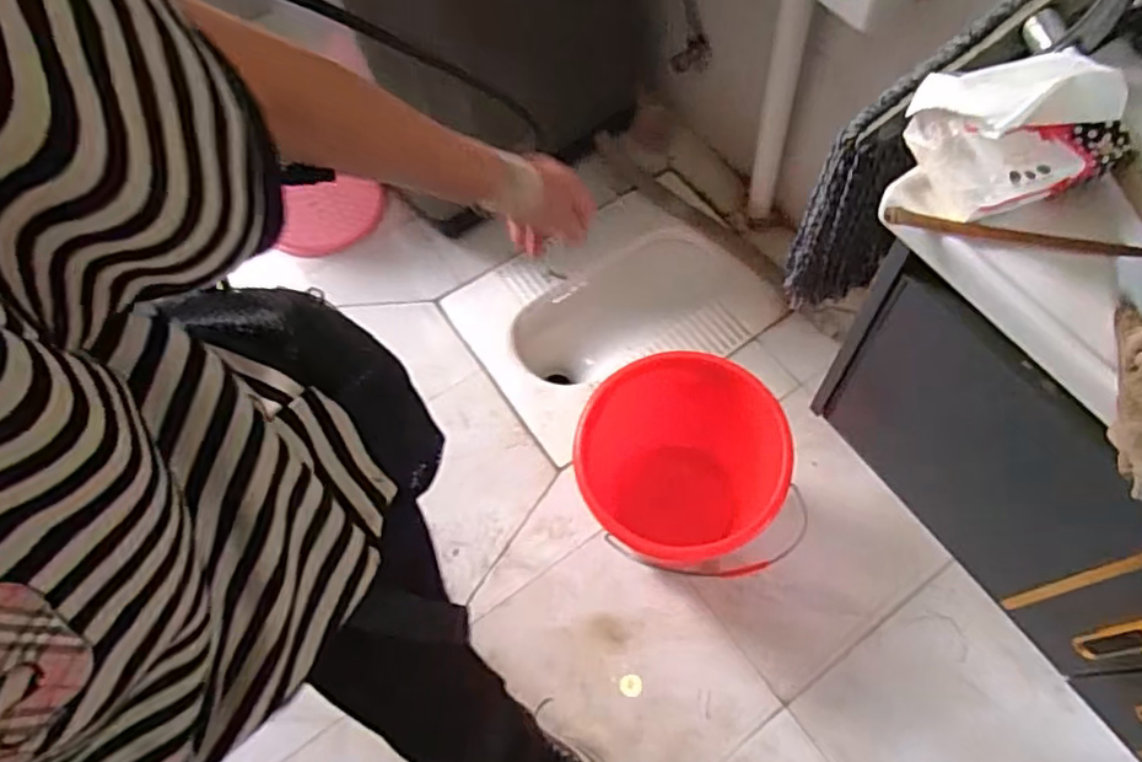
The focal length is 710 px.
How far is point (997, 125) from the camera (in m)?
0.458
